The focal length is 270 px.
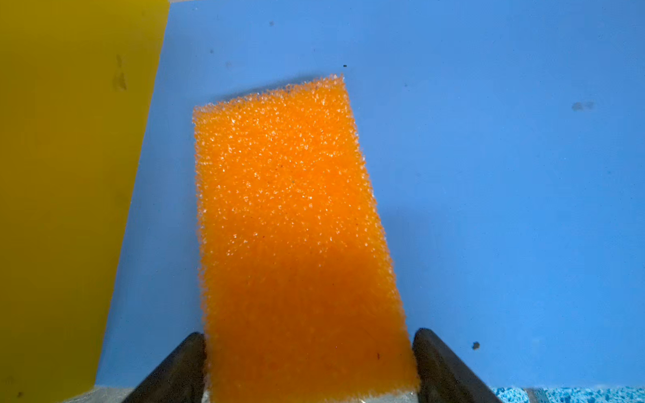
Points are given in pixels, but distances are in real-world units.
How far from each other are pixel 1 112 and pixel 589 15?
25.7cm

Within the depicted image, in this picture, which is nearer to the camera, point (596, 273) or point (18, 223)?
point (18, 223)

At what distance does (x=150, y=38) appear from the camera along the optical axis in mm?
148

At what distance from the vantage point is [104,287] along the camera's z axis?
0.112 metres

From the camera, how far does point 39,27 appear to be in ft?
0.293

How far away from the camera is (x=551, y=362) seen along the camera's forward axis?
0.104 m

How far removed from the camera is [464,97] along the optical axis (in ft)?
0.450

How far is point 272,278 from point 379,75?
0.362 feet

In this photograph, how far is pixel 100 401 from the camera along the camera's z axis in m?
0.235

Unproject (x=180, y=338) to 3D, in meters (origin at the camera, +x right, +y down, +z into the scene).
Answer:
(-0.058, 0.052, 0.111)

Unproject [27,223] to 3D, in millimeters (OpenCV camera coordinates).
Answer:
(-95, 7, 84)

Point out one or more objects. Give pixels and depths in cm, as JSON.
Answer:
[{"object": "yellow side panel", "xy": [26, 174], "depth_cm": 8.4}, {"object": "orange-topped sponge", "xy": [283, 224], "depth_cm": 10.2}]

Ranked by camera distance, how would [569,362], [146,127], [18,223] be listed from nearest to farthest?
[18,223] → [569,362] → [146,127]

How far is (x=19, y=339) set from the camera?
8.2 cm

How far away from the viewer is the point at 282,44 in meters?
0.153

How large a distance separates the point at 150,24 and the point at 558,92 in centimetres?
21.6

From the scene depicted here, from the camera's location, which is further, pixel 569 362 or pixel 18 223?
pixel 569 362

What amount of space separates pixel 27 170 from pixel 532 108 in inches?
8.05
